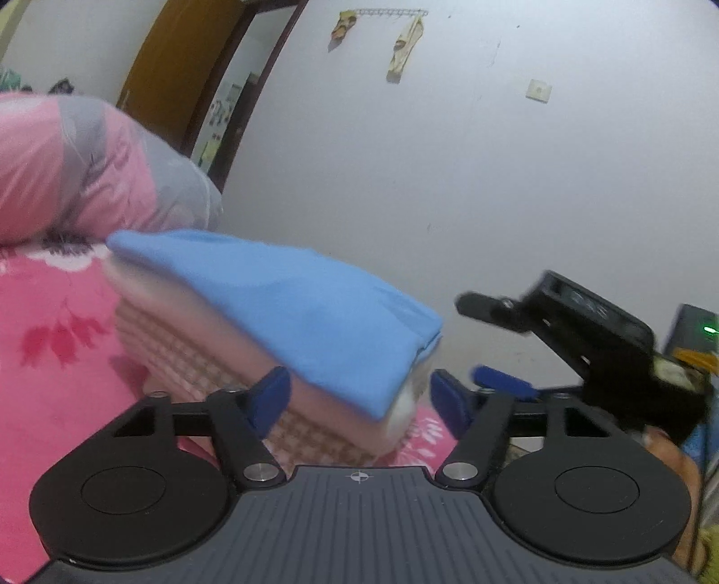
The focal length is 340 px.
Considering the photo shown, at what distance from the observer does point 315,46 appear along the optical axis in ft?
4.586

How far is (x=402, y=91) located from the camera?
1.180 m

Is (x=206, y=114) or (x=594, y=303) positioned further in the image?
(x=206, y=114)

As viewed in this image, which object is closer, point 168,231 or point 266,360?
point 266,360

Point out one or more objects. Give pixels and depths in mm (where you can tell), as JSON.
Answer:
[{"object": "rolled pink-grey quilt", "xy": [90, 170], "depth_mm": 454}, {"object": "bed", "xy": [54, 360]}]

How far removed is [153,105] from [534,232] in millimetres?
2156

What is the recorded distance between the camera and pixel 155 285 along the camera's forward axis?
0.217 m

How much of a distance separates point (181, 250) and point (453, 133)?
1137 mm

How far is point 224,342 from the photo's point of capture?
0.645ft

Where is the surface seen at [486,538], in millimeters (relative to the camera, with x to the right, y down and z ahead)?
(21, 41, 43)

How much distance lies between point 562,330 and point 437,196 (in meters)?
1.069

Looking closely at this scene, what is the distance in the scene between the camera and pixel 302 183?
1449mm

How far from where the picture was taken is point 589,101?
0.823 m

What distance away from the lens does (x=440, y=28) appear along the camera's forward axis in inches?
41.91

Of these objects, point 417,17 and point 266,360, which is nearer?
point 266,360

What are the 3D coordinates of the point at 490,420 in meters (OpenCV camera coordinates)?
(0.036, 0.035, 0.085)

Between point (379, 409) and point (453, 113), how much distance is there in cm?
122.1

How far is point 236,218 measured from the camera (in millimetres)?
1699
